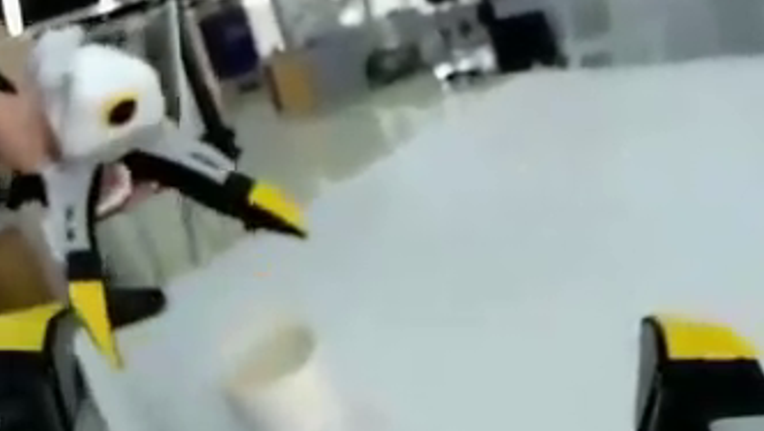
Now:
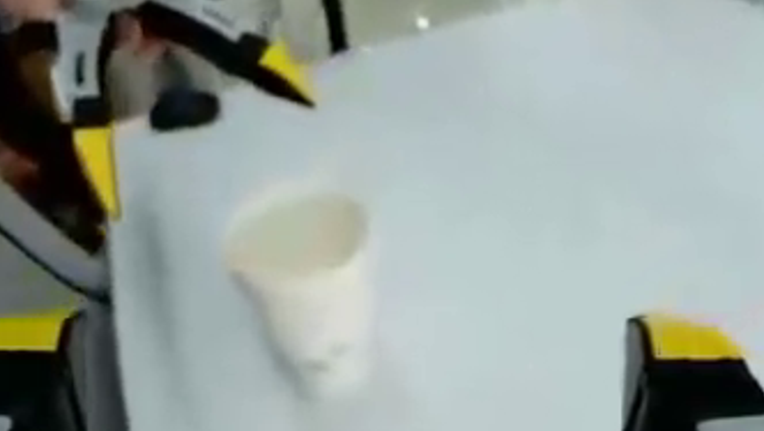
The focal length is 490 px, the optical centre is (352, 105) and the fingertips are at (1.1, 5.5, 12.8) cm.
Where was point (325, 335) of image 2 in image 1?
[308, 427]
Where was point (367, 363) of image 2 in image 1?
out of view
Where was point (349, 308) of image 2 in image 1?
[316, 399]
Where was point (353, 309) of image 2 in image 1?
[320, 400]
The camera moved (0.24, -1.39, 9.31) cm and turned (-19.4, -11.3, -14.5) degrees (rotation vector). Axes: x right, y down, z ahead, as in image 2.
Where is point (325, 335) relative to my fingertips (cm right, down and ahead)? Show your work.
In image 1: (308, 427)
Lens distortion: too large to triangulate
Estimated depth ≈ 21.1 cm
Right of the camera ≈ -1.3 cm
Down from the camera ≈ 10.8 cm
From the fingertips = (right, down, depth) - fingertips = (-1.3, 10.8, 21.1) - (1.1, 5.5, 12.8) = (-2.4, 5.3, 8.3) cm
Would closing now pinch that exact spot? no
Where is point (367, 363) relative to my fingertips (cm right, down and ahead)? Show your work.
In image 1: out of view, so can't triangulate
Estimated depth ≈ 24.4 cm
Right of the camera ≈ 0.8 cm
Down from the camera ≈ 14.2 cm
From the fingertips = (right, down, depth) - fingertips = (0.8, 14.2, 24.4) - (1.1, 5.5, 12.8) = (-0.3, 8.7, 11.6) cm
Would closing now pinch that exact spot? no
